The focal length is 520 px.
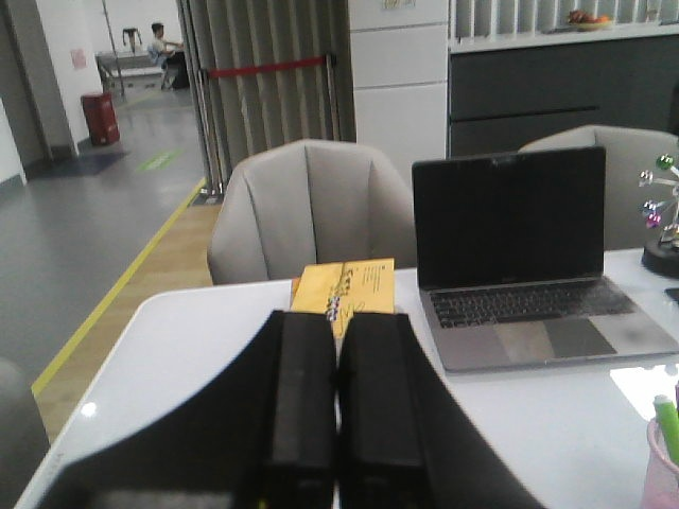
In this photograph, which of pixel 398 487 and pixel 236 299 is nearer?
pixel 398 487

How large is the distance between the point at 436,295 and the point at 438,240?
8.8 cm

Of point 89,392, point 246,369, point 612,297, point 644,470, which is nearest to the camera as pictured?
point 246,369

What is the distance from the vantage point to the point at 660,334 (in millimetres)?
691

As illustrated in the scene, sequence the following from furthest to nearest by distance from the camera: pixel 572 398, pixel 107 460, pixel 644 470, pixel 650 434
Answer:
pixel 572 398 > pixel 644 470 > pixel 650 434 > pixel 107 460

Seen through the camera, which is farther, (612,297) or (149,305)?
(149,305)

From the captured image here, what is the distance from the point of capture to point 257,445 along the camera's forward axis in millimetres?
72

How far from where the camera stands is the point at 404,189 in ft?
3.803

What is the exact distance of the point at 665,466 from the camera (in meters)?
0.403

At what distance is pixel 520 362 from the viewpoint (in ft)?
2.172

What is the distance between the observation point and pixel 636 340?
683 millimetres

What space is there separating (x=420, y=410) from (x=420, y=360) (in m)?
0.015

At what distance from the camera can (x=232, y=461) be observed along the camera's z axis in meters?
0.067

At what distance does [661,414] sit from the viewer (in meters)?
0.432

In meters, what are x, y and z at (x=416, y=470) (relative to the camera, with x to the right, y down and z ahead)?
(0.010, 0.032, 0.070)

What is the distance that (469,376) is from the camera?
659 millimetres

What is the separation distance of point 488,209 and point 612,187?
44.9cm

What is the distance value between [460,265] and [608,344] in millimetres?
241

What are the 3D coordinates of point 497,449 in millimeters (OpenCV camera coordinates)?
(165, 229, 551)

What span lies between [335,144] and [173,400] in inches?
28.45

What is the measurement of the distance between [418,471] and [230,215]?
1081 millimetres

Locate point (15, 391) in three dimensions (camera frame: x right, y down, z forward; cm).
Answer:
(-46.1, 22.8, 74.4)

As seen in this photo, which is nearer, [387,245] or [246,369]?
[246,369]
